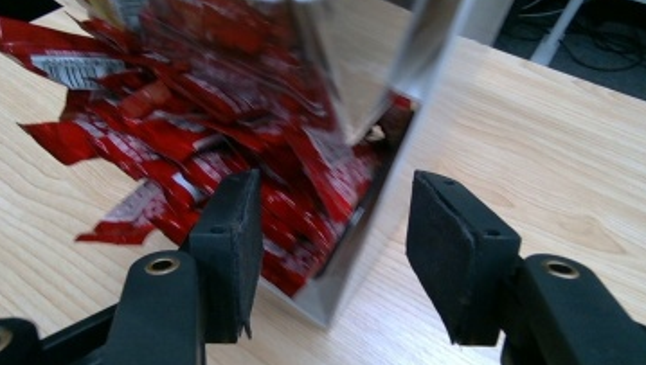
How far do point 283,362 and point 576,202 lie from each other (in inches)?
8.54

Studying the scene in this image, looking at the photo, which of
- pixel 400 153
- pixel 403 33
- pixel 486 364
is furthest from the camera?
pixel 486 364

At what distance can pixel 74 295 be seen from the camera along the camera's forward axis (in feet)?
0.648

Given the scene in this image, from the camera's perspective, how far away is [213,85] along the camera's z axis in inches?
4.29

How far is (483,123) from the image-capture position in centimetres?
30.9

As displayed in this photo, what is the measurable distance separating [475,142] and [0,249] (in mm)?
314

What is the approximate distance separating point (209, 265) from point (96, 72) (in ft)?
0.339

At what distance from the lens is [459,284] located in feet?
0.261

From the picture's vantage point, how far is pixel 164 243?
0.726 ft

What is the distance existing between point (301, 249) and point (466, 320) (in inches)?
2.50

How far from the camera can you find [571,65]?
1555 millimetres

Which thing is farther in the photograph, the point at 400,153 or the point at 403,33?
the point at 400,153

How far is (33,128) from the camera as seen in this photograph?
0.137 metres

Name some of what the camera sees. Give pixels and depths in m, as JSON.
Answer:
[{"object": "red sachets", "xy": [191, 144], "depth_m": 0.129}]

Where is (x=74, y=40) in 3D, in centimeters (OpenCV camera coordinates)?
(-9.2, -5.2, 14.0)

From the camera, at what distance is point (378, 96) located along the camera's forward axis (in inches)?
4.18

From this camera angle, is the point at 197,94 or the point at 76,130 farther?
the point at 76,130

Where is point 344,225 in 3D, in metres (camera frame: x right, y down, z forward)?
(0.007, 0.015, 0.139)
